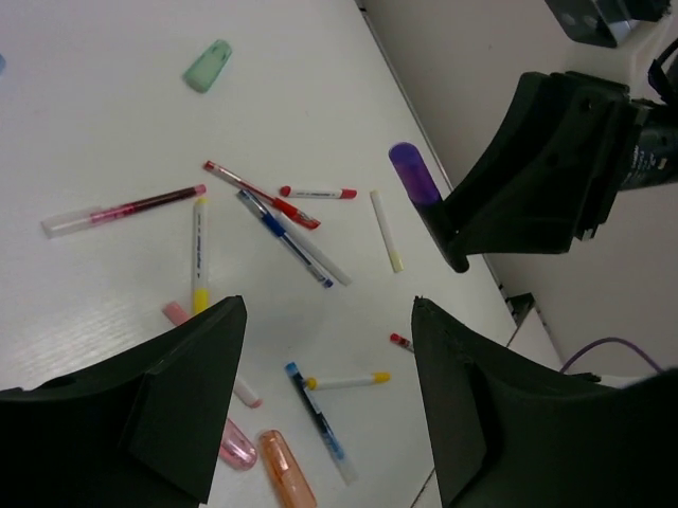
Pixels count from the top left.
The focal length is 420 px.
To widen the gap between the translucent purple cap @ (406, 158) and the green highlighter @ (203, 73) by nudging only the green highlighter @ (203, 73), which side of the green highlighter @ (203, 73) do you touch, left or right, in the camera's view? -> Right
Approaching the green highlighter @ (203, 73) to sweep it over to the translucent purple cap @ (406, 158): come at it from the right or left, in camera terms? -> Left
